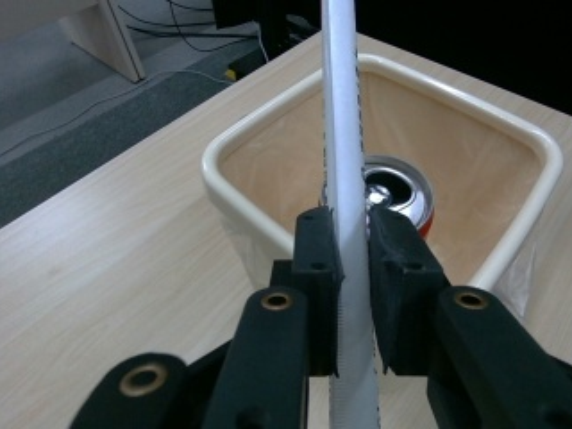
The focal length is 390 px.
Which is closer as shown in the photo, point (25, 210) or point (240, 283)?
point (240, 283)

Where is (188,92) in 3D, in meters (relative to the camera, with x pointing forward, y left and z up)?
(1.621, 0.393, 0.500)

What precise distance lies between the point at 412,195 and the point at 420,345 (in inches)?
4.66

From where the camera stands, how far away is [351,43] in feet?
0.492

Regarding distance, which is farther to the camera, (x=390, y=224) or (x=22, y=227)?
(x=22, y=227)

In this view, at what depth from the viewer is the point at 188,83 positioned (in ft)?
5.451

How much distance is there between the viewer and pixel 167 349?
0.994 ft

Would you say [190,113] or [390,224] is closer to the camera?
[390,224]

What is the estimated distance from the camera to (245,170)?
0.242 metres

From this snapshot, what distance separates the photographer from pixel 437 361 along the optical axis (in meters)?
0.071

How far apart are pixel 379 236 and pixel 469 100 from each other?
0.608ft

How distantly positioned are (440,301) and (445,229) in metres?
0.261

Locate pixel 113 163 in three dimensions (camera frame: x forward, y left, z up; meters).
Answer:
(0.436, 0.185, 0.055)

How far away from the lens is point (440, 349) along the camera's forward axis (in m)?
0.070

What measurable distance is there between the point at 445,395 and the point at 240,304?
265mm

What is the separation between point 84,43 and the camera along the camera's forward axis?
1.816 metres

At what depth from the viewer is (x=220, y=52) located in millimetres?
1787
